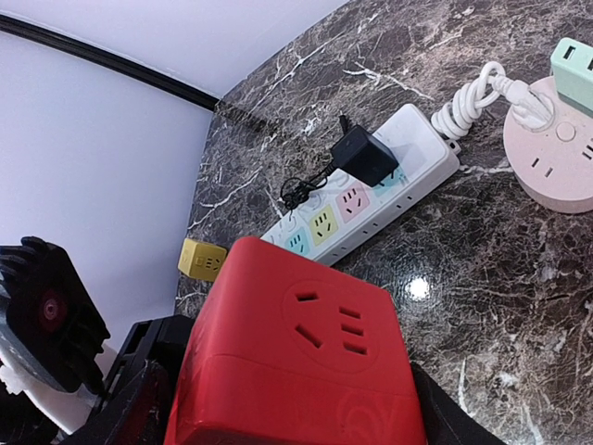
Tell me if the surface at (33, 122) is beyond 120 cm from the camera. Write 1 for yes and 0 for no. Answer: 0
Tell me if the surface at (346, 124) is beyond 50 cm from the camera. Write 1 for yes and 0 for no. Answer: 0
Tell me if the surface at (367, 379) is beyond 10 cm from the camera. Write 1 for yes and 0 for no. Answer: 0
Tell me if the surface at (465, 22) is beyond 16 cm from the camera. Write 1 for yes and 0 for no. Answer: 1
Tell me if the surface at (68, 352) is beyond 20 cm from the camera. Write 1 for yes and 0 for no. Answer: 0
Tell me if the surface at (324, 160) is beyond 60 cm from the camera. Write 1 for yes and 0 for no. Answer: 0
